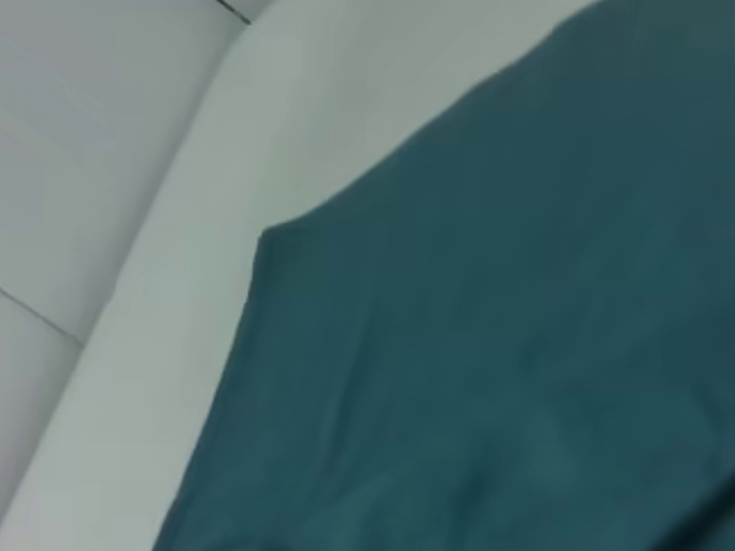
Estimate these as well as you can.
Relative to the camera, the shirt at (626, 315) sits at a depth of 18.7 in.
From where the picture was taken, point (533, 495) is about 17.8 in away.
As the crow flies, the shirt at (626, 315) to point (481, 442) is 2.8 in.
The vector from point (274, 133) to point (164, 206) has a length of 7.0 in.
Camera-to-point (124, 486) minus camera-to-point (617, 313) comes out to 12.4 in.
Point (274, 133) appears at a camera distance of 38.8 in.
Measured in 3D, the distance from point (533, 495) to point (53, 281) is 27.3 in.
